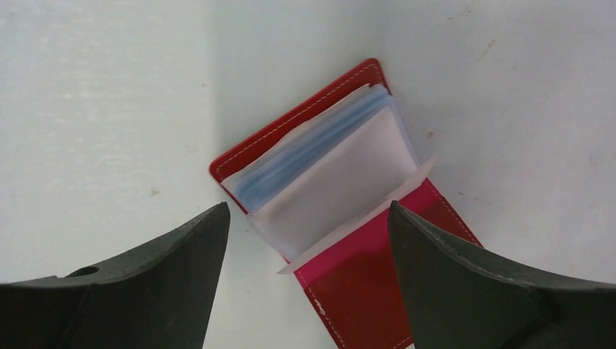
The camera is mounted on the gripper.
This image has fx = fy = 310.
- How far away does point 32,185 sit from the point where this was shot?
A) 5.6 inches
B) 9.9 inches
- A)
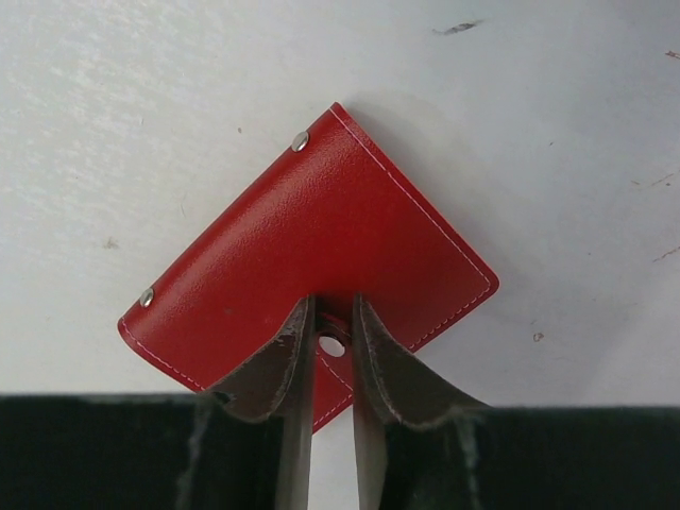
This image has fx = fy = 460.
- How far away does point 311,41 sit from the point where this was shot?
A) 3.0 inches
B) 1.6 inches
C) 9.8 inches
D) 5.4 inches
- D)
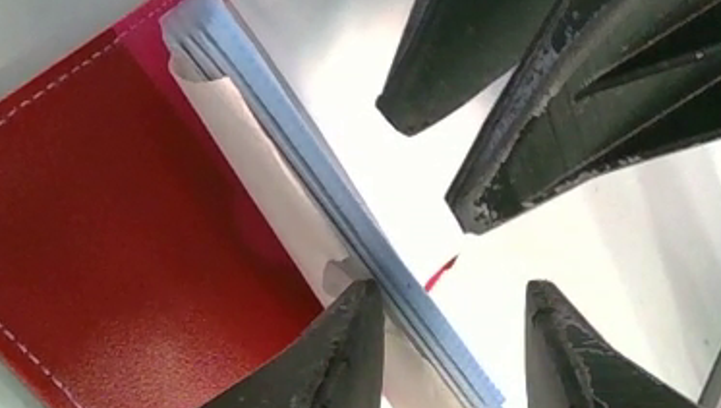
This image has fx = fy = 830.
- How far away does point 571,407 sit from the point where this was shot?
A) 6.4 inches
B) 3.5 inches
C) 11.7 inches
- B)
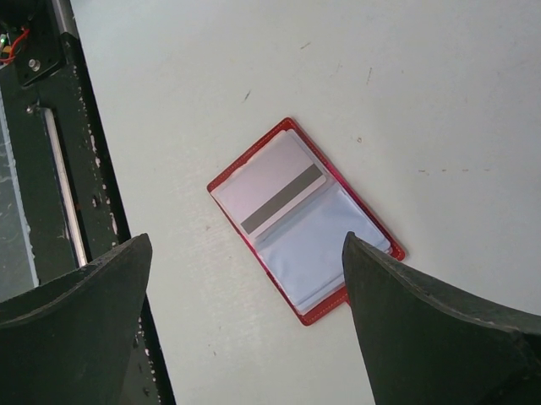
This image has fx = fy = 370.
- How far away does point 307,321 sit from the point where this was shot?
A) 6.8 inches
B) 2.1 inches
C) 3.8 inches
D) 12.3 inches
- D)
